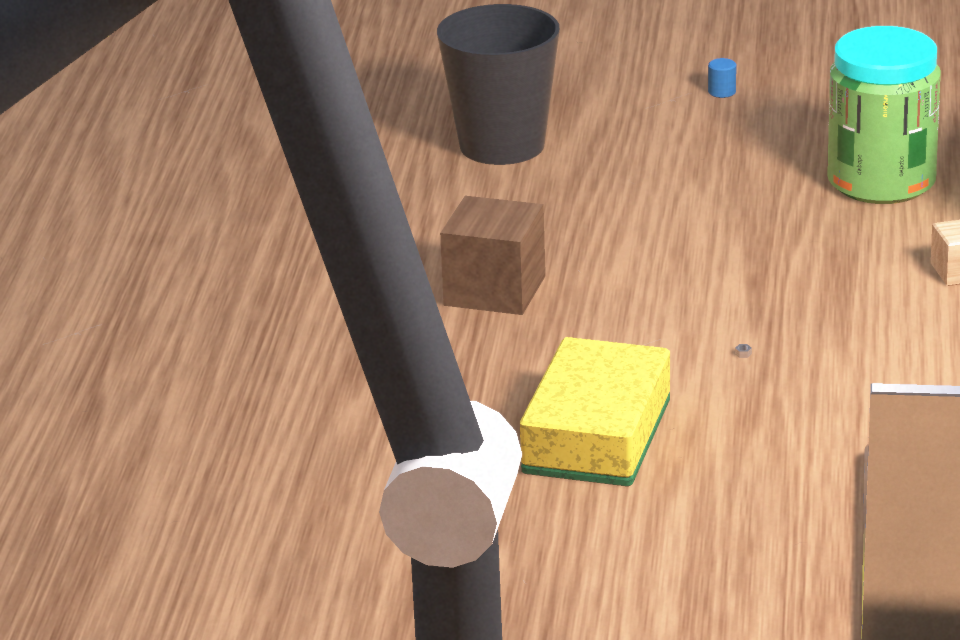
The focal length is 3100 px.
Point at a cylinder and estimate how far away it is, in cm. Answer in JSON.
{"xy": [722, 78], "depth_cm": 237.5}
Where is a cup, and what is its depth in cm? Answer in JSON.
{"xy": [499, 79], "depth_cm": 225.2}
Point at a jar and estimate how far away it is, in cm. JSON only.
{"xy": [883, 114], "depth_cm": 218.1}
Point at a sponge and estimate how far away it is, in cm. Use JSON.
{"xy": [595, 411], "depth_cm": 191.5}
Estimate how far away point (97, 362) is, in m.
2.06
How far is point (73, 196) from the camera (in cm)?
227.8
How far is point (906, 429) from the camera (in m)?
1.60
